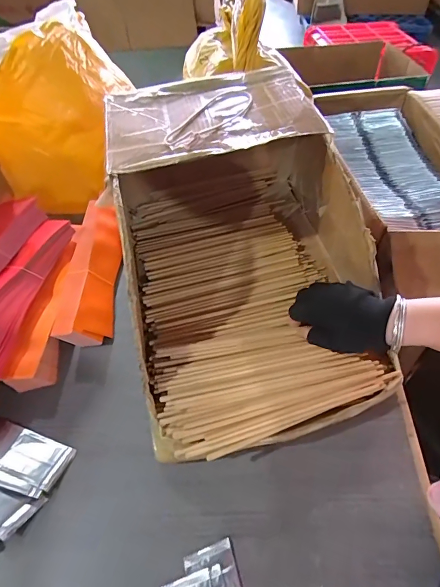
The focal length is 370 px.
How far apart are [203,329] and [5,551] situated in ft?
0.97

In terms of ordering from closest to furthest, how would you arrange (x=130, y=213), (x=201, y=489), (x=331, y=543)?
(x=331, y=543)
(x=201, y=489)
(x=130, y=213)

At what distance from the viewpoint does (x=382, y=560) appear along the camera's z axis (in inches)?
14.76

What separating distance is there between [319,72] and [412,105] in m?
0.57

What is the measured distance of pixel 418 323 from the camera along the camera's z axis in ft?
1.22

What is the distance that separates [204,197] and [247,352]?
1.152 feet

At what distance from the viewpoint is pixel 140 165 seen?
0.43 meters

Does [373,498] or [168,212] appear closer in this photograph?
[373,498]

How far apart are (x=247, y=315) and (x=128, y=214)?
31.4 cm

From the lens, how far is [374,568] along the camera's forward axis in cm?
37.3

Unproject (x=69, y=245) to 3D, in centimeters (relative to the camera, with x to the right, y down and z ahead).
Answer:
(-23.9, -8.3, 62.2)

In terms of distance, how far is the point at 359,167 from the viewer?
32.26 inches

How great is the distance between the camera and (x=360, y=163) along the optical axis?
2.713 ft

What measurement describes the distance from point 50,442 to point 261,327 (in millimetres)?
287

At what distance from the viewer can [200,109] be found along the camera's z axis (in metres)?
0.51

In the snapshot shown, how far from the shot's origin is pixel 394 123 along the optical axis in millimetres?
888

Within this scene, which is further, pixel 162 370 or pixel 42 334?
pixel 42 334

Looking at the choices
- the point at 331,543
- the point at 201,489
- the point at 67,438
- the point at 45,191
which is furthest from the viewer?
the point at 45,191

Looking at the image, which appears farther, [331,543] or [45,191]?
[45,191]

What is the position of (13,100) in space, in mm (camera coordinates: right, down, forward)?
(-375, -360, 692)

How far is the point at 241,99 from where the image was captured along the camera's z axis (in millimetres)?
511

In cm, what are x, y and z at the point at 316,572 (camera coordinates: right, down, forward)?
(9.9, 27.4, 37.8)

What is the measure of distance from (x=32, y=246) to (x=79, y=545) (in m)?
0.40
